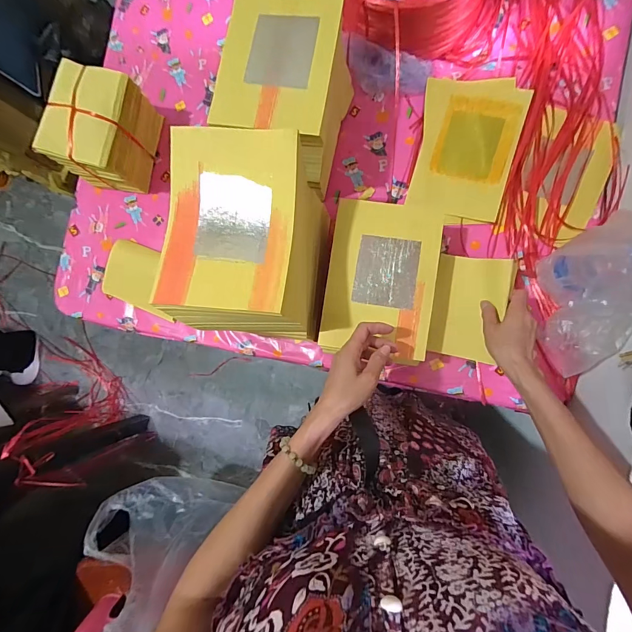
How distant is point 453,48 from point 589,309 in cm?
51.8

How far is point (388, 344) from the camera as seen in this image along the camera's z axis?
464 millimetres

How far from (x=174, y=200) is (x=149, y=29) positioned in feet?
1.768

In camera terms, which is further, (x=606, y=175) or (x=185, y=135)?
(x=606, y=175)

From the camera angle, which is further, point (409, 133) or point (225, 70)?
point (409, 133)

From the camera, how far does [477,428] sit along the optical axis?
1074mm

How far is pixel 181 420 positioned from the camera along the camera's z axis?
1.460 m

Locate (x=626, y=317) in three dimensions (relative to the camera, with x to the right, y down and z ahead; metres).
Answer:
(0.401, 0.002, 0.437)

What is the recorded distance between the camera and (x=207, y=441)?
4.698 feet

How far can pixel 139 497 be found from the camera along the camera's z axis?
1.033 metres

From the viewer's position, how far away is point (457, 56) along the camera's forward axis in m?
0.629

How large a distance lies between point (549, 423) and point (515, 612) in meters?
0.272

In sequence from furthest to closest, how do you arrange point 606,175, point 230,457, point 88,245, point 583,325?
point 230,457 → point 88,245 → point 606,175 → point 583,325

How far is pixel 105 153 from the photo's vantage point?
0.601 meters

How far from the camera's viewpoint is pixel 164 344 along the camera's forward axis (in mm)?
1462

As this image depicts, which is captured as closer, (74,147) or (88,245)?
(74,147)

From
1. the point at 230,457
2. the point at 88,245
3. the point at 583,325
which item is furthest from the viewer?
the point at 230,457

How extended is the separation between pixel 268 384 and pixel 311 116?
110.1 cm

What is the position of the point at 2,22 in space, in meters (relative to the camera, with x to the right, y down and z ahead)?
(-0.890, -0.835, 1.050)

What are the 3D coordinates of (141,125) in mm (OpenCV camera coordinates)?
(-313, -344, 654)

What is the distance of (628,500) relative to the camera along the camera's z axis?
12.95 inches

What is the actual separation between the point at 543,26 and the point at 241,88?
1.743 ft

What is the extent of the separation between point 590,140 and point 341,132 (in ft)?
1.391
